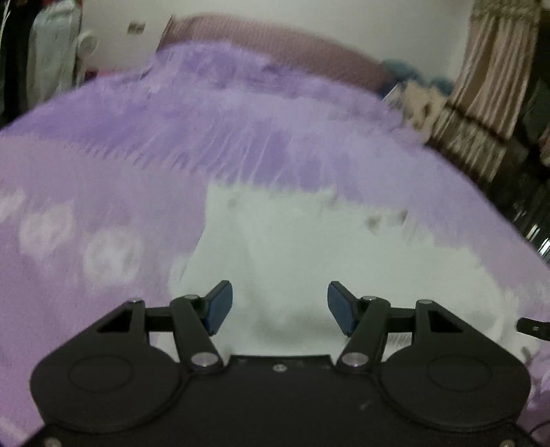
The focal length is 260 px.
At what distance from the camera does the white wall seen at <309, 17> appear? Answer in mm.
1596 mm
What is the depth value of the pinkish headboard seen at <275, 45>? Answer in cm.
152.2 cm
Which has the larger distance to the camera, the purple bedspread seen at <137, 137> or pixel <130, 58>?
pixel <130, 58>
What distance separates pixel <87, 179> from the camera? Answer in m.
0.293 m
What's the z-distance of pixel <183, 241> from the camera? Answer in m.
0.256 m
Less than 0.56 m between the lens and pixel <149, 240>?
yes
